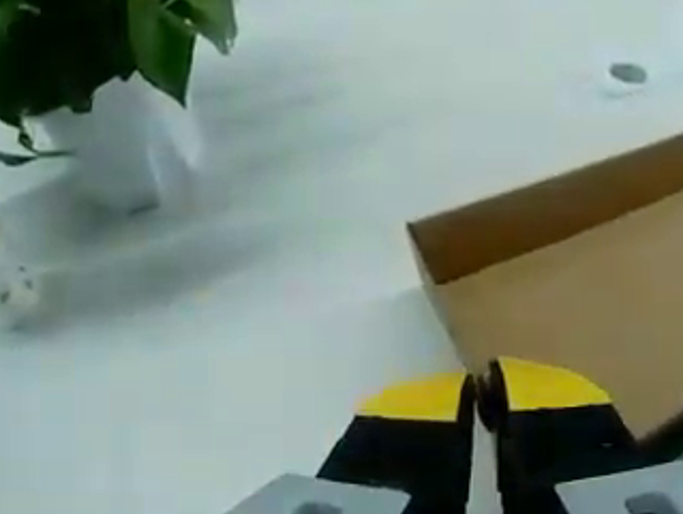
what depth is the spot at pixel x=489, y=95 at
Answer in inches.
15.0 inches

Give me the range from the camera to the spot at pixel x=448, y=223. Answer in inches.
9.2 inches

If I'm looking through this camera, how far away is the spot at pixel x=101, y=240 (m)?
0.386 metres

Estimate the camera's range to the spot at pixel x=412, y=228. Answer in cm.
23.6 centimetres

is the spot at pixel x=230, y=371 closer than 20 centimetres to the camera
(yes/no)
no

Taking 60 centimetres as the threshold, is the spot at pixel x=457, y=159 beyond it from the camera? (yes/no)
no

